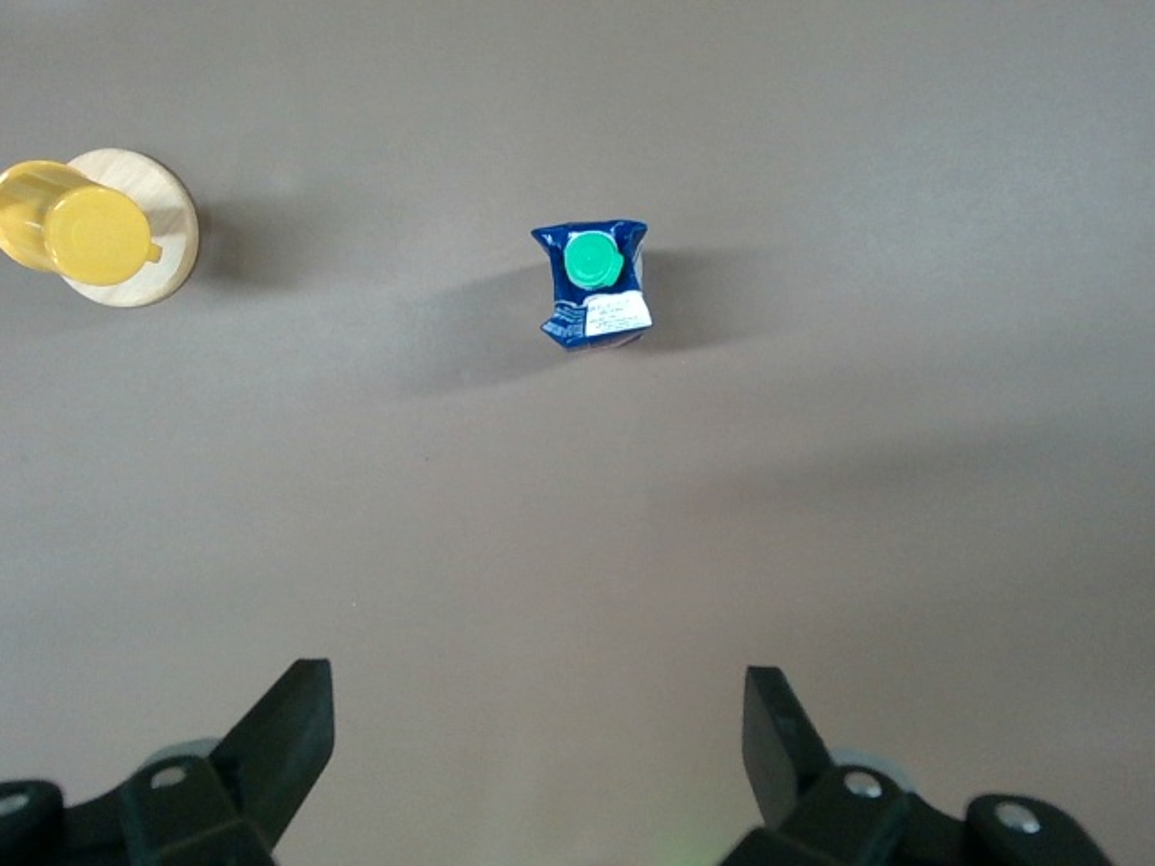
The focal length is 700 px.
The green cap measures 3.2 centimetres across.
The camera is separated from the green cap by 40.2 centimetres.
